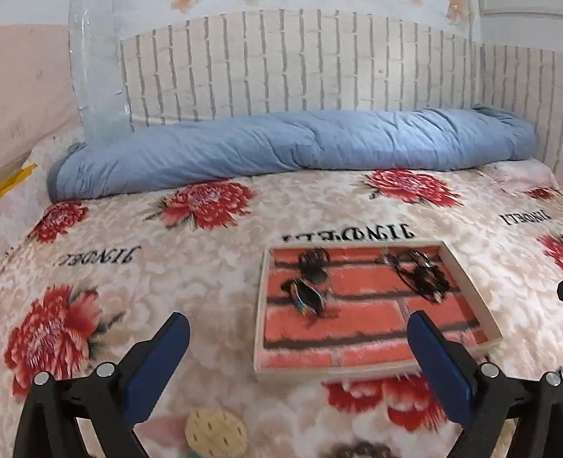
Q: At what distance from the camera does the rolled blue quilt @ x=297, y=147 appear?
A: roughly 77.3 cm
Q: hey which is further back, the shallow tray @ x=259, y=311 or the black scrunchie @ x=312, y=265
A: the black scrunchie
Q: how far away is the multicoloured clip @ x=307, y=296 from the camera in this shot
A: roughly 35.9 cm
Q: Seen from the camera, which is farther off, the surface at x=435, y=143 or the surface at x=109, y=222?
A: the surface at x=435, y=143
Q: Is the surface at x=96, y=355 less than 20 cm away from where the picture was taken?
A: nope
